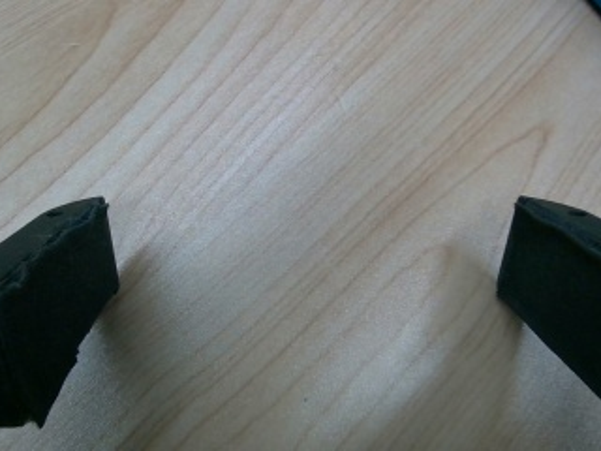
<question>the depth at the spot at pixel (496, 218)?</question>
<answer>Roughly 4.3 inches.</answer>
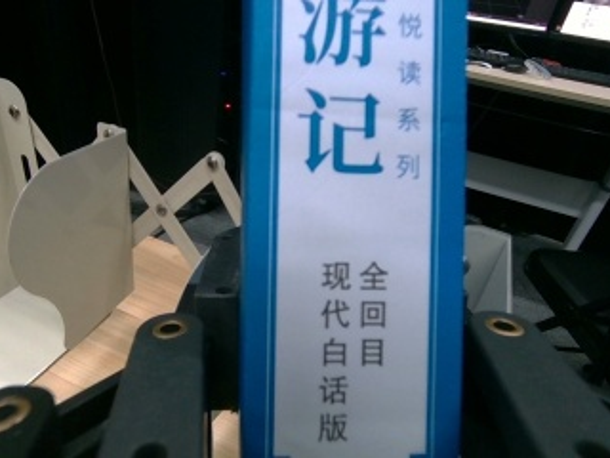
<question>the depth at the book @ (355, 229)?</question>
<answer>Roughly 2.4 inches.</answer>
